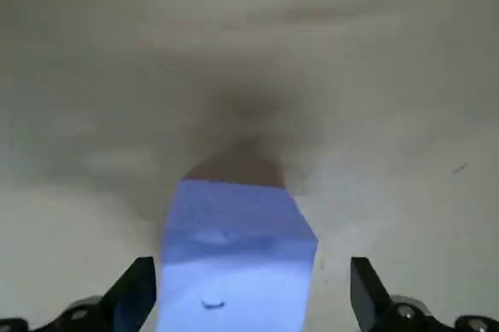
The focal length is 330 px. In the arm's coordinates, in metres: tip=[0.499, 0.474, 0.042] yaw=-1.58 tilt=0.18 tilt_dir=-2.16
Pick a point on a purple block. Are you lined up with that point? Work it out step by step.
Purple block: at (236, 249)
Going straight down, the gripper lands at: (255, 259)
Gap right in the picture ≈ -0.009 m
Gap up in the picture ≈ 0.022 m
Picture right, in the arm's axes = (cos(yaw), sin(yaw)) = (cos(-1.58), sin(-1.58)) = (-0.009, -1.000)
Picture up, in the arm's axes = (-sin(yaw), cos(yaw)) = (1.000, -0.009)
Move = gap right × picture right + gap up × picture up = -0.009 × (-0.009, -1.000) + 0.022 × (1.000, -0.009) = (0.022, 0.009) m
Target = tip + move = (0.499, 0.474) + (0.022, 0.009) = (0.521, 0.483) m
Distance to move = √(0.022² + 0.009²) = 0.024 m
Lined up (within 0.02 m)? 0.024 ≥ 0.02, so no
